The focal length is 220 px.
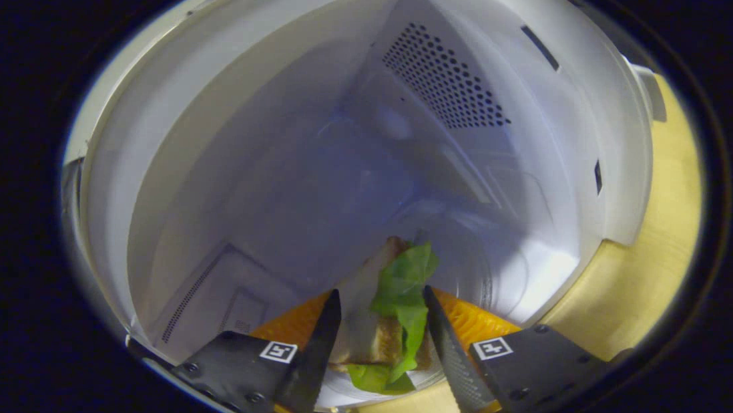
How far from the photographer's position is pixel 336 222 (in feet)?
0.89

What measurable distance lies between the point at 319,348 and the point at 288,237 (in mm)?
194

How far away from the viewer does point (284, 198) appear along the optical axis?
0.808 feet

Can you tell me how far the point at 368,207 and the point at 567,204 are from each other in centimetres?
22.9

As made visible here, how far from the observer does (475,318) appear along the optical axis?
8.9cm

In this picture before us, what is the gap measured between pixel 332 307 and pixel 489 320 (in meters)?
0.09

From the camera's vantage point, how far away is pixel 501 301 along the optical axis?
0.373 ft

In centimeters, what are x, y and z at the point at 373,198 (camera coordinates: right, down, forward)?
(0.9, -1.2, 27.6)

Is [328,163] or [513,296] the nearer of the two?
[513,296]

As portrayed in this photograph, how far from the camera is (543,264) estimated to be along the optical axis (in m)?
0.10

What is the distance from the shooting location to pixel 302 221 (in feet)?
0.84

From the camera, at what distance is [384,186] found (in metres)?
0.27

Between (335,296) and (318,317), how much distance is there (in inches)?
1.10

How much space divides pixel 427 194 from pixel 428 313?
157 millimetres

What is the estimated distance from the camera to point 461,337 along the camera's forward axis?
0.238 feet

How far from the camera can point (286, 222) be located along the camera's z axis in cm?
25.0

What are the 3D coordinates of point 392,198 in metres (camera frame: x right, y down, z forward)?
(0.033, -0.011, 0.272)

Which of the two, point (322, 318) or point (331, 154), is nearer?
point (322, 318)

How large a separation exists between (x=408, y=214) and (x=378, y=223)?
0.04 meters

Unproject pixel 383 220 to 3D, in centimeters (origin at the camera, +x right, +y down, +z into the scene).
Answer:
(2.2, 2.0, 27.4)

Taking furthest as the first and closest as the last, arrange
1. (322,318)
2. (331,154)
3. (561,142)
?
(331,154) > (322,318) > (561,142)

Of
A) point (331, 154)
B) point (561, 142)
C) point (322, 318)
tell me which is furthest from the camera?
point (331, 154)
